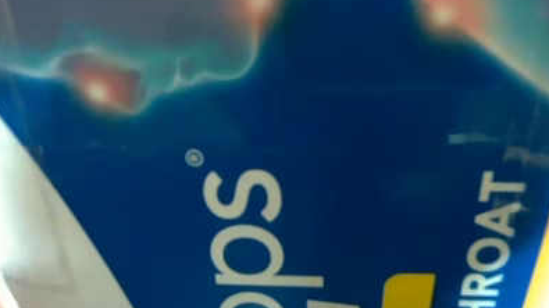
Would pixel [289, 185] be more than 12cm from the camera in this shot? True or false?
False
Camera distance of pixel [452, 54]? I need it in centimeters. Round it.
Pixel [452, 54] sits about 4cm away.
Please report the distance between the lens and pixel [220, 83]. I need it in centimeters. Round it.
The camera is 5cm from pixel [220, 83].
